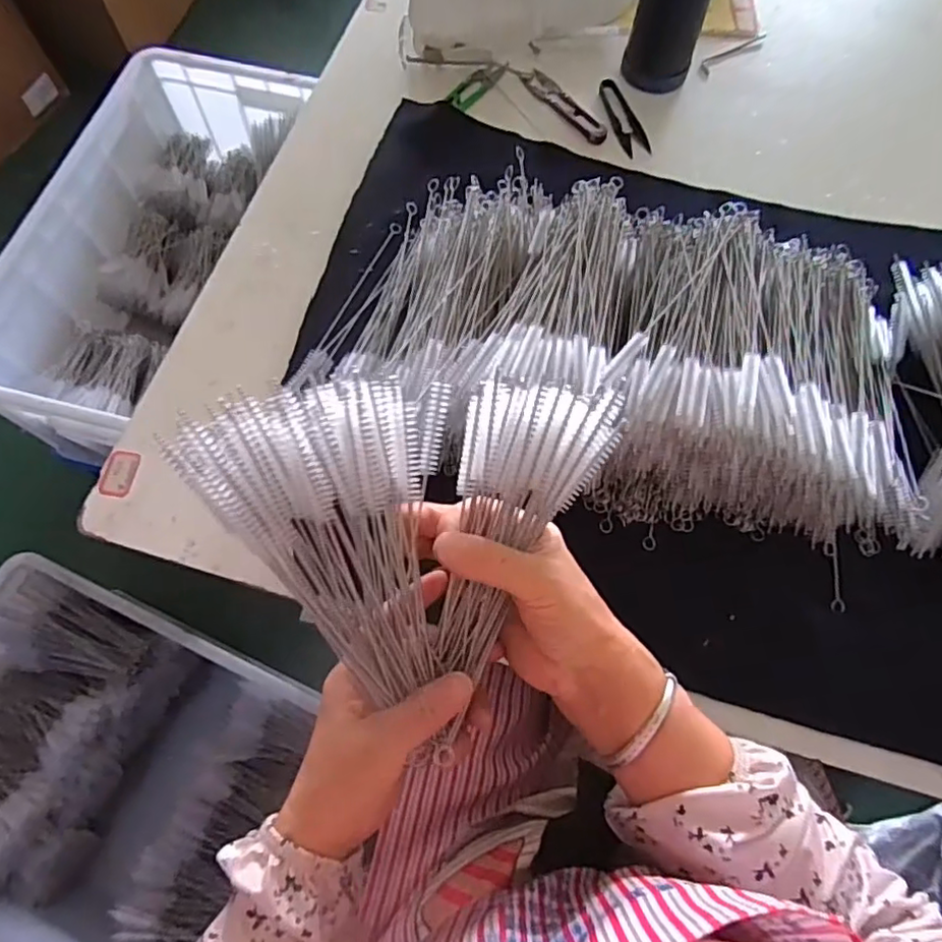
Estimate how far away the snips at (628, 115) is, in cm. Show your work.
Endpoints: (613, 79), (649, 154)
Physical size ≈ 8.5 cm
Size in the image = √((649 - 613)² + (154 - 79)²) = 83 px
Focal length ≈ 630 px
Distance from the camera = focal length × physical size / size in the image = 630 × 8.5 / 83 = 64.5 cm
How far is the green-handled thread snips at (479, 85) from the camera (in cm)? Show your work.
Endpoints: (455, 108), (501, 64)
Physical size ≈ 6.7 cm
Size in the image = √((501 - 455)² + (108 - 64)²) = 64 px
Distance from the camera = focal length × physical size / size in the image = 630 × 6.7 / 64 = 66.0 cm
